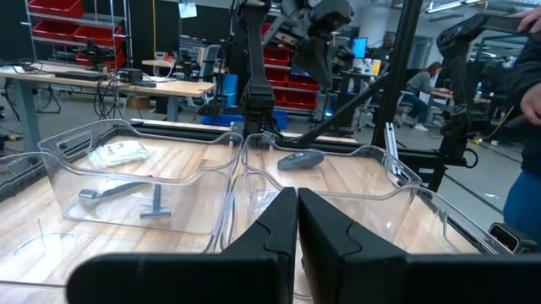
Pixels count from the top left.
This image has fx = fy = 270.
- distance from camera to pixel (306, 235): 9.1cm
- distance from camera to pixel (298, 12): 48.6cm
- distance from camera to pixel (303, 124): 386.7cm
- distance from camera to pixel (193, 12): 424.1cm
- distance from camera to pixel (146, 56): 431.2cm
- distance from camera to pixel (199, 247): 35.5cm
